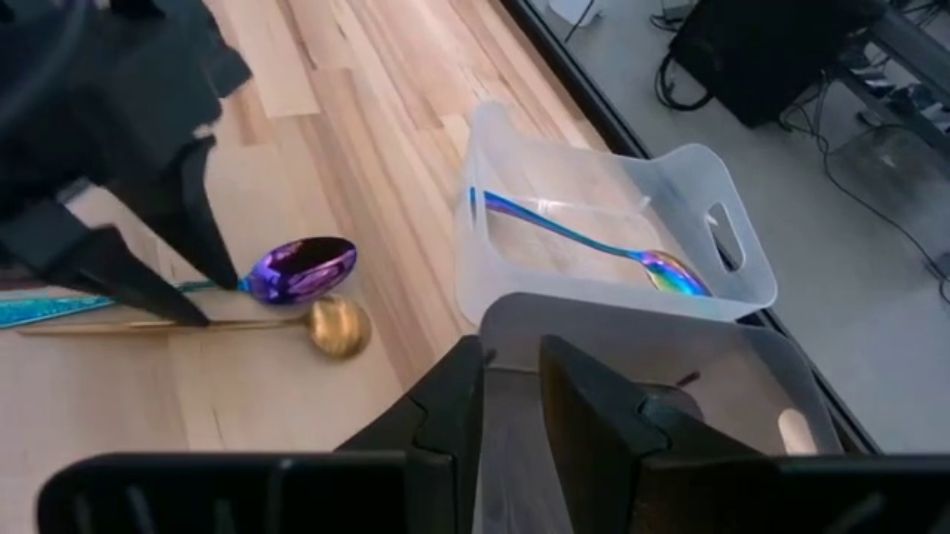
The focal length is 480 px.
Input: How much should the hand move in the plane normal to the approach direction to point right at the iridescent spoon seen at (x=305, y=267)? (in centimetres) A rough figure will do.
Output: 11 left; 4 down
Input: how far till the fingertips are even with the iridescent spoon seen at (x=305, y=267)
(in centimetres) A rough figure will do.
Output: 17
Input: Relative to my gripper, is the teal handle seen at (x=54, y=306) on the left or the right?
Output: left
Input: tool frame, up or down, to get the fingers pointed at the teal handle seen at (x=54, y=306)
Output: down
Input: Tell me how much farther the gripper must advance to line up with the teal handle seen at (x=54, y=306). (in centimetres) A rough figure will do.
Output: 13
